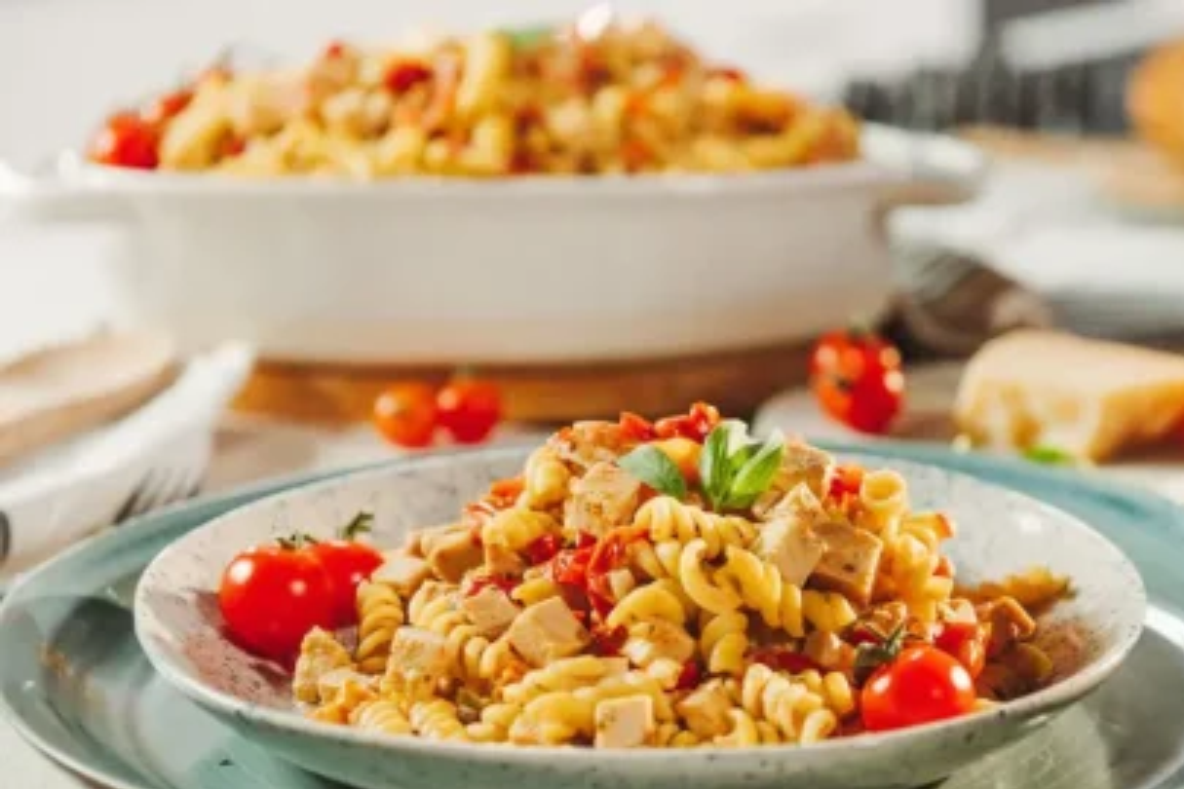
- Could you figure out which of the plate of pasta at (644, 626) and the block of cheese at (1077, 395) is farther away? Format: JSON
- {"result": "block of cheese"}
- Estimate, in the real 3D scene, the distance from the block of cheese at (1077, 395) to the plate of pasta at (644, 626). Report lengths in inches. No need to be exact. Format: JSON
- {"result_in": 13}
